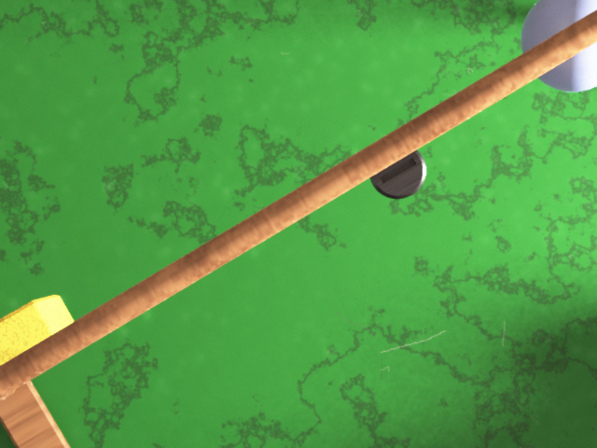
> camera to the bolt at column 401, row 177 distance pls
4.0 ft
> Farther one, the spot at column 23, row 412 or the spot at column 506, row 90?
the spot at column 23, row 412
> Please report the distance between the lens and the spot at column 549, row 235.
5.0 ft
